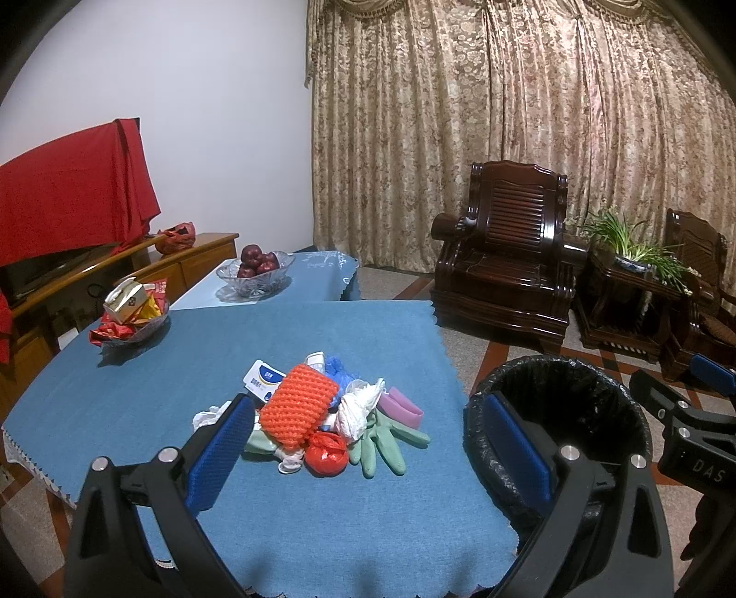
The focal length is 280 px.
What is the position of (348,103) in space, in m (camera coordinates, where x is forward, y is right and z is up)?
(1.984, -0.165, 1.845)

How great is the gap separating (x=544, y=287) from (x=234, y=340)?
4.293 feet

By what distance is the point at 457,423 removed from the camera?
0.39 meters

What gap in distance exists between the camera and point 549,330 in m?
1.19

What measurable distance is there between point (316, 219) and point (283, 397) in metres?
2.53

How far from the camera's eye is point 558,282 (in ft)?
3.77

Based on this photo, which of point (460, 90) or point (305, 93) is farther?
point (305, 93)

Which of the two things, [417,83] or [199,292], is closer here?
[199,292]

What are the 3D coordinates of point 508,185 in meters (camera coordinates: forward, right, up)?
(1.562, 0.928, 0.846)

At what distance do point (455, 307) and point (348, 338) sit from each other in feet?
3.26

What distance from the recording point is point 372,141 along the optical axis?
2.05 m

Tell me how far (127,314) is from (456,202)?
2.09 m

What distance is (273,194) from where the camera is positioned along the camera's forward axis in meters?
2.12

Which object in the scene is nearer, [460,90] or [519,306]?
[519,306]

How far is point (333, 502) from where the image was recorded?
0.930ft

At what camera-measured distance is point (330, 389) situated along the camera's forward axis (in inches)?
14.02

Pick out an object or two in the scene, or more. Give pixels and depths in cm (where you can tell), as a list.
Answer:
- white-blue packet (264, 379): 43.0 cm
- red crumpled bag (325, 452): 31.7 cm
- potted plant (634, 248)
- blue tablecloth (161, 391): 44.0 cm
- blue wad (338, 368): 45.2 cm
- wooden cabinet (137, 267): 104.9 cm

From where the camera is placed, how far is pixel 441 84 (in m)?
1.58
